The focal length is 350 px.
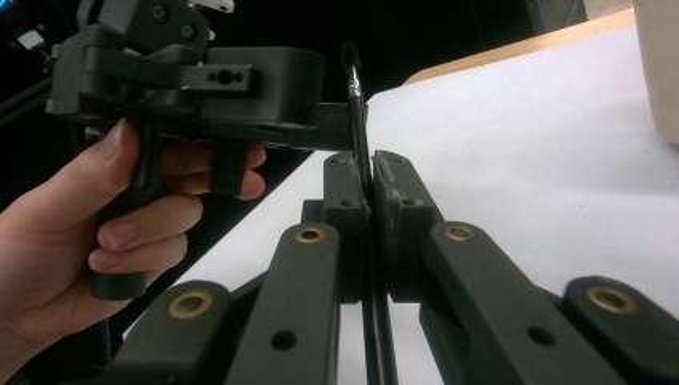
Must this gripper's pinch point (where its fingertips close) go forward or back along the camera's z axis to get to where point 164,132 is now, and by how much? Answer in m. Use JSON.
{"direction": "forward", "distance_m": 0.052}

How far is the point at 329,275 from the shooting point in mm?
63

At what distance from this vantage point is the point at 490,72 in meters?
0.404

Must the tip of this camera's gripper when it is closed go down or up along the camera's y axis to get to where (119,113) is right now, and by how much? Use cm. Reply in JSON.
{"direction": "up", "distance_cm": 3.9}

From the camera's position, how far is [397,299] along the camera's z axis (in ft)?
0.271

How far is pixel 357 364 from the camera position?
196mm

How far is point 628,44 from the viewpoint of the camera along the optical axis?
0.296m

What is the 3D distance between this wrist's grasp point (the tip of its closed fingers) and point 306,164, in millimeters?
386

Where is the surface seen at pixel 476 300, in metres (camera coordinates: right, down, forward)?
(0.022, 0.017, 0.055)

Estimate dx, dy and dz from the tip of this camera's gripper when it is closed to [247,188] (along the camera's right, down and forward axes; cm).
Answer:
(-6.0, -0.9, 8.4)

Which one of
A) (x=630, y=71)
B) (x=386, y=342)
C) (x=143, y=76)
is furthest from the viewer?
(x=630, y=71)

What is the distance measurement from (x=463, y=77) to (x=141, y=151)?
39.6cm

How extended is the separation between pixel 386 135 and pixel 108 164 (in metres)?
0.327

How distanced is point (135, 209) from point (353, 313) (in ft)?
0.470

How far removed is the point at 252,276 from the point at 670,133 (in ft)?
1.052

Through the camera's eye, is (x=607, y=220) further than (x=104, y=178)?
Yes

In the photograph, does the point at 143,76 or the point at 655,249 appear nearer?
the point at 143,76

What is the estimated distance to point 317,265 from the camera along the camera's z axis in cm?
6.5

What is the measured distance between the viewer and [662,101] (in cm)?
17.5

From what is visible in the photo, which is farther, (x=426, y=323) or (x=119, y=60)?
(x=119, y=60)

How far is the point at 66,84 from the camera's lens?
12.3cm

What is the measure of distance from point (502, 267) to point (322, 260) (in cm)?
3.3

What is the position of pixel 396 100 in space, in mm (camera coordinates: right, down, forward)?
(84, -135, 511)

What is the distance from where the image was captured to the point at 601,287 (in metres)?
0.061

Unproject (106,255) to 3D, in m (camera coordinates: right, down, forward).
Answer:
(-0.111, 0.030, 0.165)

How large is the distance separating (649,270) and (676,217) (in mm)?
34

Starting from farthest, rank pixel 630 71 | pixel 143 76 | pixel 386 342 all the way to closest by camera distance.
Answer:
pixel 630 71 → pixel 143 76 → pixel 386 342
